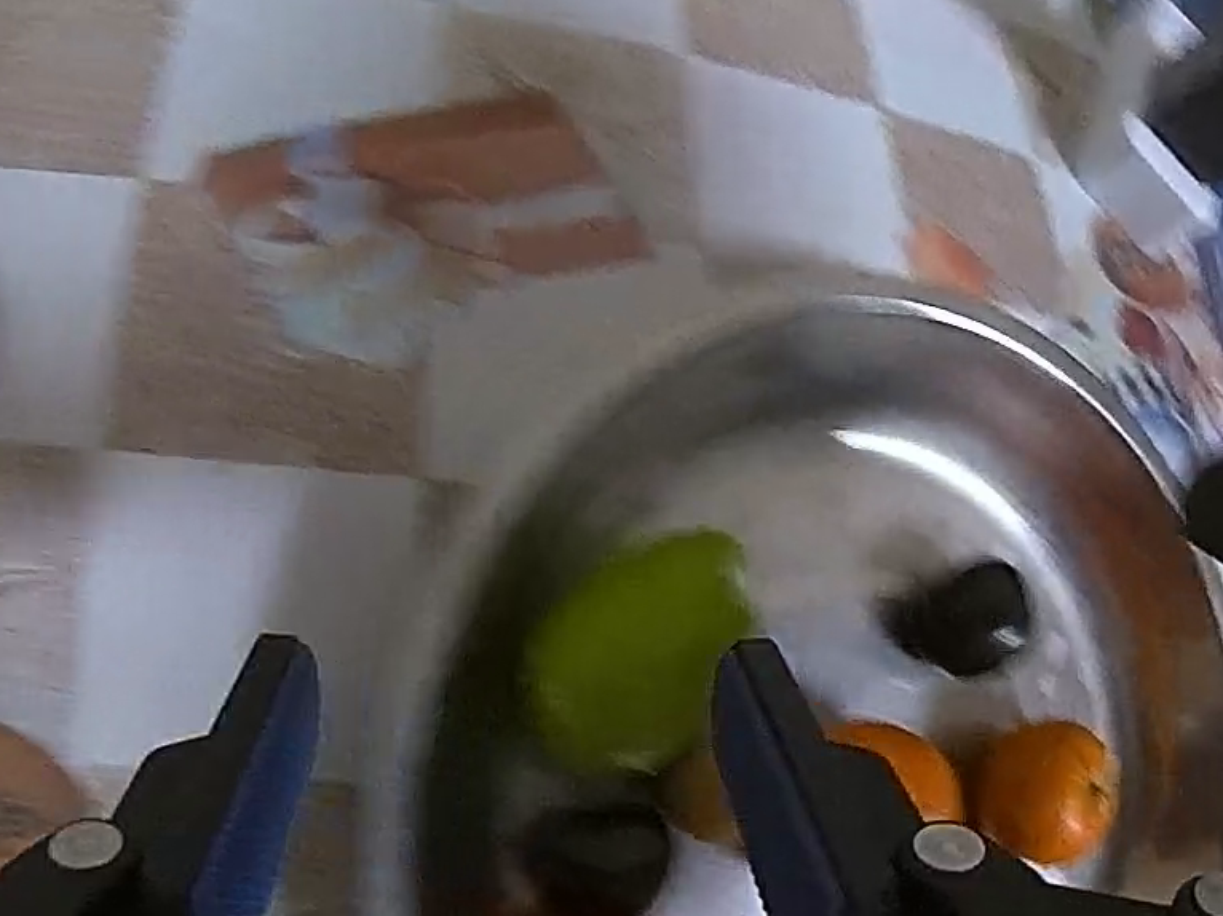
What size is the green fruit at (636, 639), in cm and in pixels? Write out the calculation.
Actual span ≈ 4.1 cm
Edges: (621, 551), (659, 768)
Span in the image = √((659 − 621)² + (768 − 551)²) = 220 px
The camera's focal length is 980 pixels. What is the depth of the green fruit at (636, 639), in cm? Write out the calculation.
Depth = focal length × actual span ÷ span in the image = 980 × 4.1 ÷ 220 = 18.3 cm
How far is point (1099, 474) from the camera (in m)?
0.223
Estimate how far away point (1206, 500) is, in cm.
14.0
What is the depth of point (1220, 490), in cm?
13.7
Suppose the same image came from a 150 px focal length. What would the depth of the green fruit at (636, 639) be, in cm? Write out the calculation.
Depth = focal length × actual span ÷ span in the image = 150 × 4.1 ÷ 220 = 2.8 cm
